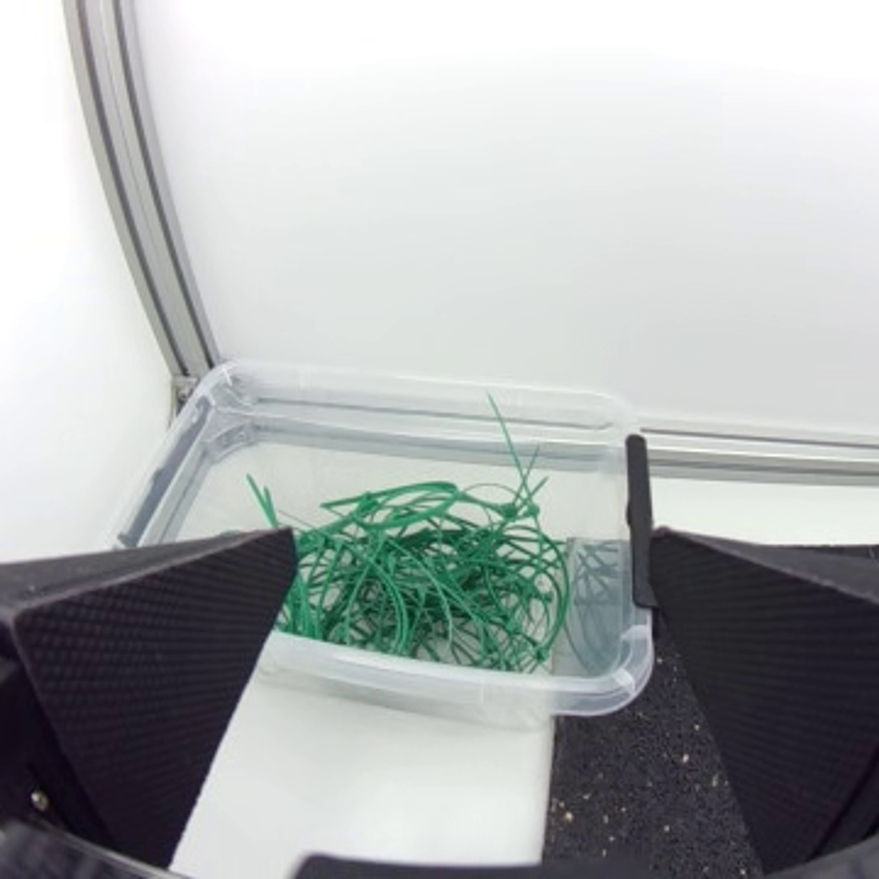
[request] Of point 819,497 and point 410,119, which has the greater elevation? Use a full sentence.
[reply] The one that's higher is point 410,119.
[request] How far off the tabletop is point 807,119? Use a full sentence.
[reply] Point 807,119 is 0.337 m above the tabletop.
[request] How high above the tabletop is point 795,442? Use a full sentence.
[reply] Relative to the tabletop, the height of point 795,442 is 0.033 m.
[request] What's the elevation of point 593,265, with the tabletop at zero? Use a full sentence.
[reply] Measured up from the tabletop, point 593,265 is at 0.193 m.
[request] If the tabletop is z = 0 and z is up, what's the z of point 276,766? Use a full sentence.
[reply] Point 276,766 is 0.000 m above the tabletop.
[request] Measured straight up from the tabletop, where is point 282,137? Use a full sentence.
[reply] Relative to the tabletop, the height of point 282,137 is 0.298 m.
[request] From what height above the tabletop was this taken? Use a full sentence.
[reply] The camera is 0.398 m above the tabletop.
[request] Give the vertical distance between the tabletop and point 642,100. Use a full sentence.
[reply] Measured up from the tabletop, point 642,100 is at 0.328 m.
